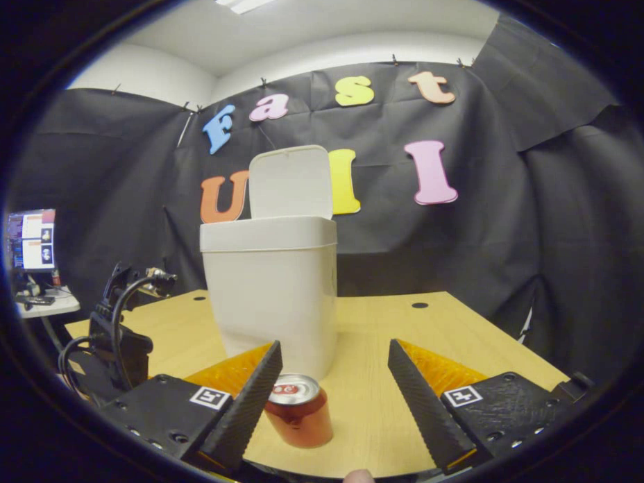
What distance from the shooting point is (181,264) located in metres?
1.055

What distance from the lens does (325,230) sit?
0.315m

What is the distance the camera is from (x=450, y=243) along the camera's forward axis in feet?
2.309

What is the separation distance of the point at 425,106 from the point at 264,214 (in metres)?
0.860

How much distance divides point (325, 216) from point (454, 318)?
438 millimetres

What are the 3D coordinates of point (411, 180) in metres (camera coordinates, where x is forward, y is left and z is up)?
(0.744, -0.331, 0.260)

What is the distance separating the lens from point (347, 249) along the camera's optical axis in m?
0.823

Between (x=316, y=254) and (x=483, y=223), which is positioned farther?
(x=483, y=223)

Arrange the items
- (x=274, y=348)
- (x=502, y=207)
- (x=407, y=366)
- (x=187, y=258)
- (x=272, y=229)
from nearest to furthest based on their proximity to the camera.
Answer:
(x=407, y=366), (x=274, y=348), (x=272, y=229), (x=502, y=207), (x=187, y=258)

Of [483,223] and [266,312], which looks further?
[483,223]

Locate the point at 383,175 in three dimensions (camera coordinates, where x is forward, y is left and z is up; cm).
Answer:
(78.7, -23.2, 28.7)

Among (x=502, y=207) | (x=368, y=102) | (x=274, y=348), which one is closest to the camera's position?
(x=274, y=348)

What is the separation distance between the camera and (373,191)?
79.8 cm

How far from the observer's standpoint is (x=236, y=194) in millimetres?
986

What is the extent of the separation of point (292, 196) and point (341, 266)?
0.442 m

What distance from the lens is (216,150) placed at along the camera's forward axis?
1.050 meters

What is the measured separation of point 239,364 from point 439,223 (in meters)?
0.787

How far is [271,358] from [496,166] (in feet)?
3.157

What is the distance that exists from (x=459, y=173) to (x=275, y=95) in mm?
1054

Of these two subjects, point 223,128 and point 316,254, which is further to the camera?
point 223,128

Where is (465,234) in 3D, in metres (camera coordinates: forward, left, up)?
(0.682, -0.520, 0.034)

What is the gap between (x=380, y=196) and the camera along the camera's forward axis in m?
0.789

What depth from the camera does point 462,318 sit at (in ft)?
1.466
